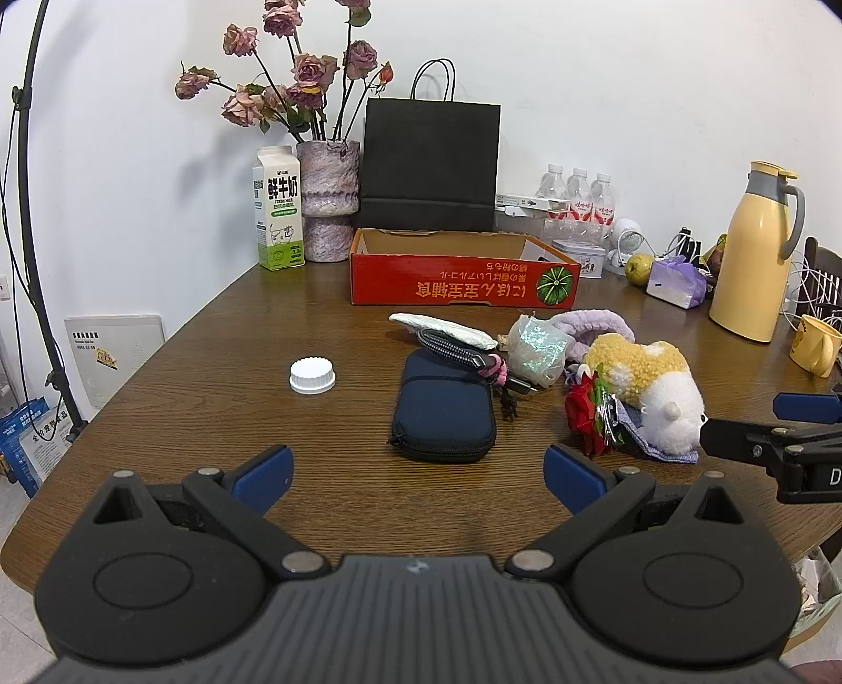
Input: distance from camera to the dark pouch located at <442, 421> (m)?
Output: 0.263 m.
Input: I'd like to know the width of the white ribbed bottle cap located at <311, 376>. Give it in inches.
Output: 1.5 in.
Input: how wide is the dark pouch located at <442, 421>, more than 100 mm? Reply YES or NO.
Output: NO.
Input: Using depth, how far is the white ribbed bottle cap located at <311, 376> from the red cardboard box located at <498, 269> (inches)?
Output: 12.1 in.
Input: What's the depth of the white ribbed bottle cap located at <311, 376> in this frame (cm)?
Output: 32.4 cm.
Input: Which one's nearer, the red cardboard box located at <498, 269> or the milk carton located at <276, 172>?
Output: The red cardboard box.
